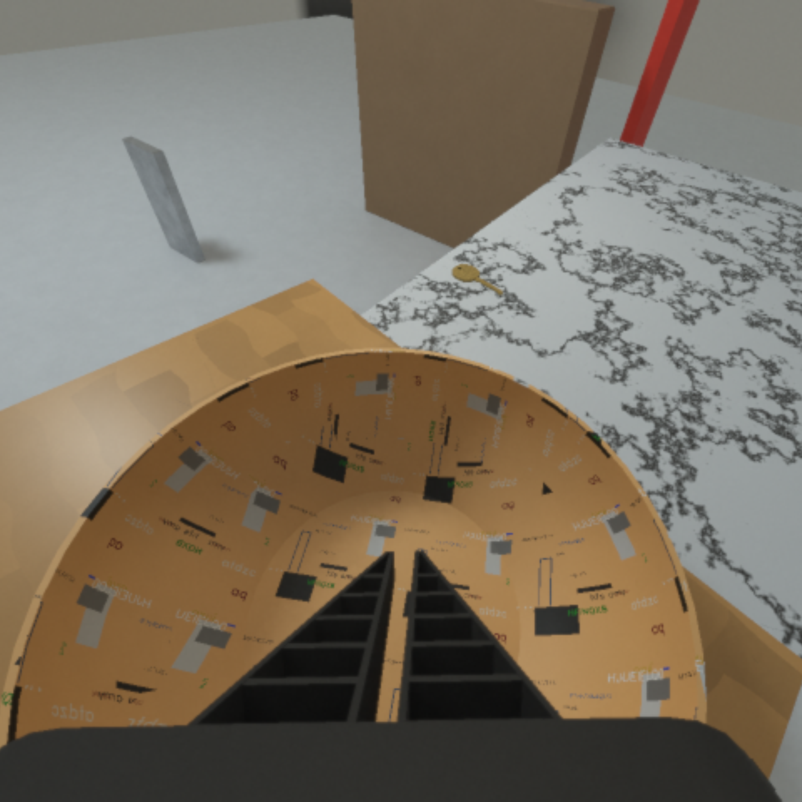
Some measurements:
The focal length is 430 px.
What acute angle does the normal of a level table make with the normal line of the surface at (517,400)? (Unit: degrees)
81 deg.
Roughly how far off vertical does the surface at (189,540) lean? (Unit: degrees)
41 deg.
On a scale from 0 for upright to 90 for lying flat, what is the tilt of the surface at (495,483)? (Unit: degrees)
48 deg.
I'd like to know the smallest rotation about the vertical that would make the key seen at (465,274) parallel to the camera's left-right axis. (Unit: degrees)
46 deg.
